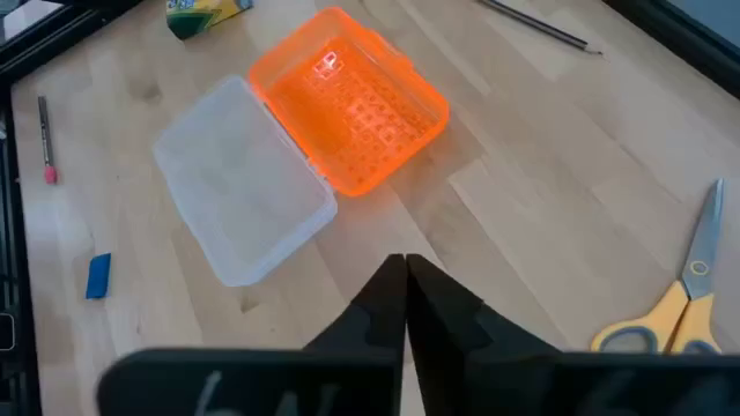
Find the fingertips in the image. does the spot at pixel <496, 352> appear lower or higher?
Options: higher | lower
lower
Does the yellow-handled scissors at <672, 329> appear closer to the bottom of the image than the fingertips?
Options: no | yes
yes
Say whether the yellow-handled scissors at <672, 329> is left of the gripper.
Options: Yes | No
No
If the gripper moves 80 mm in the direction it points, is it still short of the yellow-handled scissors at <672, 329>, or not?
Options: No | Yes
Yes
